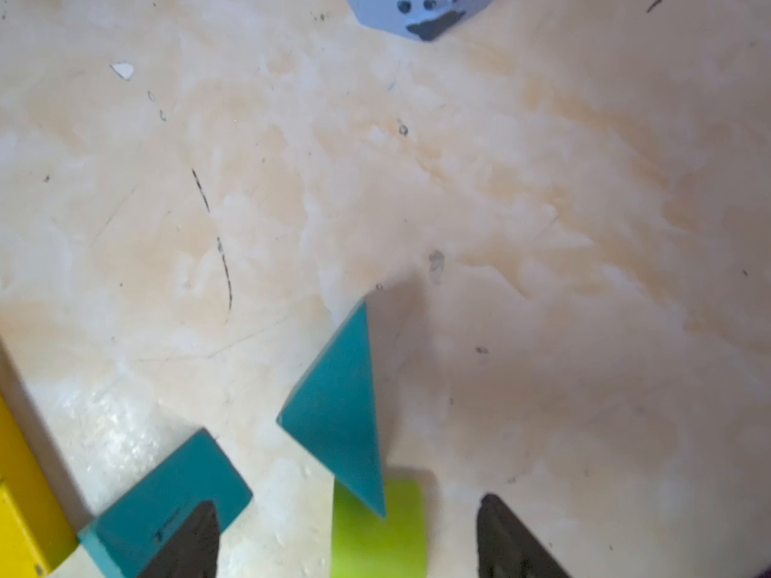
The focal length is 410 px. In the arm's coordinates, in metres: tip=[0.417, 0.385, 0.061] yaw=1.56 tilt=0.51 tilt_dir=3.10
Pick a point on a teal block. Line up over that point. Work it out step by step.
Teal block: at (126, 535)
Going straight down, the gripper lands at: (342, 498)
Gap right in the picture: about -0.063 m
Gap up in the picture: about -0.013 m
Picture right, in the arm's axes = (cos(yaw), sin(yaw)) = (cos(1.56), sin(1.56)) = (0.011, 1.000)
Picture up, in the arm's axes = (-sin(yaw), cos(yaw)) = (-1.000, 0.011)
Move = gap right * picture right + gap up * picture up = -0.063 * (0.011, 1.000) + (-0.013) * (-1.000, 0.011) = (0.012, -0.063) m
New position = tip + move = (0.417, 0.385) + (0.012, -0.063) = (0.429, 0.322) m
Distance to move = sqrt(0.012^2 + (-0.063)^2) = 0.064 m
Lined up before moving (within 0.02 m)? 0.064 >= 0.02, so no
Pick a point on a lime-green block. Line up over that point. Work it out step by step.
Lime-green block: at (376, 548)
Going straight down, the gripper lands at: (342, 498)
Gap right in the picture: about 0.011 m
Gap up in the picture: about -0.019 m
Picture right, in the arm's axes = (cos(yaw), sin(yaw)) = (cos(1.56), sin(1.56)) = (0.011, 1.000)
Picture up, in the arm's axes = (-sin(yaw), cos(yaw)) = (-1.000, 0.011)
Move = gap right * picture right + gap up * picture up = 0.011 * (0.011, 1.000) + (-0.019) * (-1.000, 0.011) = (0.019, 0.011) m
New position = tip + move = (0.417, 0.385) + (0.019, 0.011) = (0.436, 0.396) m
Distance to move = sqrt(0.019^2 + 0.011^2) = 0.022 m
Lined up before moving (within 0.02 m)? 0.022 >= 0.02, so no
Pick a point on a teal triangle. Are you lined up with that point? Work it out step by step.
Teal triangle: at (328, 416)
Going straight down, the gripper lands at: (342, 498)
Gap right in the picture: about -0.004 m
Gap up in the picture: about 0.021 m
Picture right, in the arm's axes = (cos(yaw), sin(yaw)) = (cos(1.56), sin(1.56)) = (0.011, 1.000)
Picture up, in the arm's axes = (-sin(yaw), cos(yaw)) = (-1.000, 0.011)
Move = gap right * picture right + gap up * picture up = -0.004 * (0.011, 1.000) + 0.021 * (-1.000, 0.011) = (-0.021, -0.004) m
New position = tip + move = (0.417, 0.385) + (-0.021, -0.004) = (0.396, 0.381) m
Distance to move = sqrt((-0.021)^2 + (-0.004)^2) = 0.021 m
Lined up (within 0.02 m)? 0.021 >= 0.02, so no
